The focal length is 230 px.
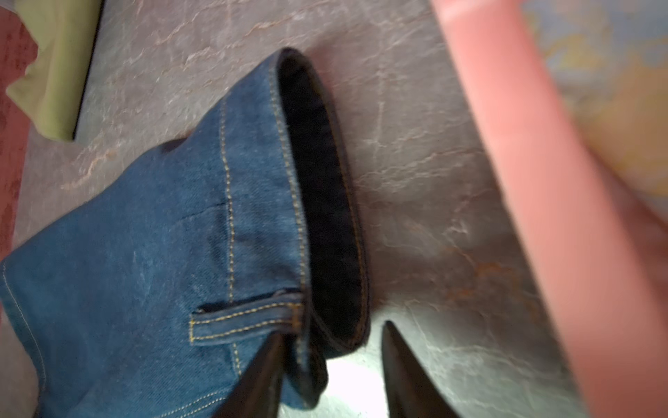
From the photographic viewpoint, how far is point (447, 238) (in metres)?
0.114

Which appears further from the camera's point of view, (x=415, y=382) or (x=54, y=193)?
(x=54, y=193)

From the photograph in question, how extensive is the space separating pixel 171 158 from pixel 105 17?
338 mm

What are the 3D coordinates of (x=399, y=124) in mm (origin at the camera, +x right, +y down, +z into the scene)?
(38, -41, 128)

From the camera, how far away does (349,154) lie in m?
0.141

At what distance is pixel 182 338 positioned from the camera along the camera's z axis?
0.115 m

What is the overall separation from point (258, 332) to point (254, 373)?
25mm

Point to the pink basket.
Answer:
(523, 181)

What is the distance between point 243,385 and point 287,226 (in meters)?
0.053

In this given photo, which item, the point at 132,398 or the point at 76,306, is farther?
the point at 76,306

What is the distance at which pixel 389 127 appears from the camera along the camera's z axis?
131mm

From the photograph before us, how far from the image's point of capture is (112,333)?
0.211 m

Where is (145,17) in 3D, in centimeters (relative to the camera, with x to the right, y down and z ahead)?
(-21.4, -20.2, 27.1)

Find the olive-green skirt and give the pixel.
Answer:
(54, 65)

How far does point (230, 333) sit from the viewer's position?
0.328 feet

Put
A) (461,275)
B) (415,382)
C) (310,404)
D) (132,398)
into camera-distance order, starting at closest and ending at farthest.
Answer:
1. (415,382)
2. (310,404)
3. (461,275)
4. (132,398)

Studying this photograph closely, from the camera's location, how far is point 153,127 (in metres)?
0.244

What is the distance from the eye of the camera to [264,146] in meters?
0.106

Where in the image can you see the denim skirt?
(162,235)

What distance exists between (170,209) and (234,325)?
0.099 metres
